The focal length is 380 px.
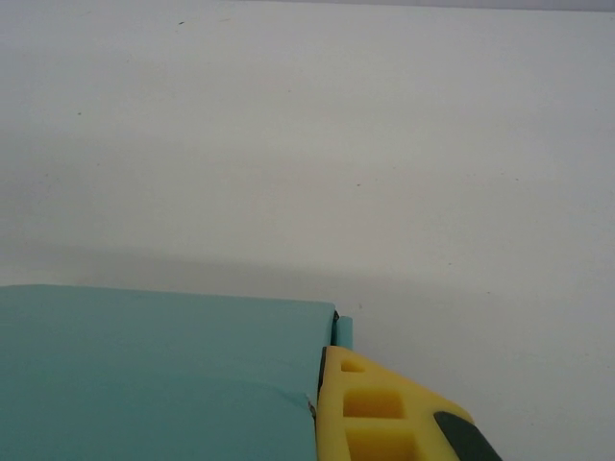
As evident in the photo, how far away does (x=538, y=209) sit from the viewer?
217 mm

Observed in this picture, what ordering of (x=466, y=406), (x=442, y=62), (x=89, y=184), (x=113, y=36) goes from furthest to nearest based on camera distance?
(x=113, y=36), (x=442, y=62), (x=89, y=184), (x=466, y=406)

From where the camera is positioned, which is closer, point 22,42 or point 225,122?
point 225,122

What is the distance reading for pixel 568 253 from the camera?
19.9cm

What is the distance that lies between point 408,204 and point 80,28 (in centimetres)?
38.8

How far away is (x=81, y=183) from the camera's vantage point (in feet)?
0.815

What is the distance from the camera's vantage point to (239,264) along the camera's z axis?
0.673ft

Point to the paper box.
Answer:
(154, 365)

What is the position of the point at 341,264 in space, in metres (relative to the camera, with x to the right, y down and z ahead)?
(0.017, 0.019, 0.202)

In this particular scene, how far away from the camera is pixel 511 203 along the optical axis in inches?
8.69

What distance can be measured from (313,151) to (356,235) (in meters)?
0.075

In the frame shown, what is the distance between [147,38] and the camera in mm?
362

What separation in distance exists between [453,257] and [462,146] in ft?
0.296

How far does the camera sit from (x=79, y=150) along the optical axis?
26.9 centimetres

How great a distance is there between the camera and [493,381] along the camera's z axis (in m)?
0.164

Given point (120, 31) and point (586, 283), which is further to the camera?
point (120, 31)

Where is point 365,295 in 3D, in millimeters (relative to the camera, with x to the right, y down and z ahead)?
(28, 33, 191)

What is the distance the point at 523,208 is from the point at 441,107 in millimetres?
101
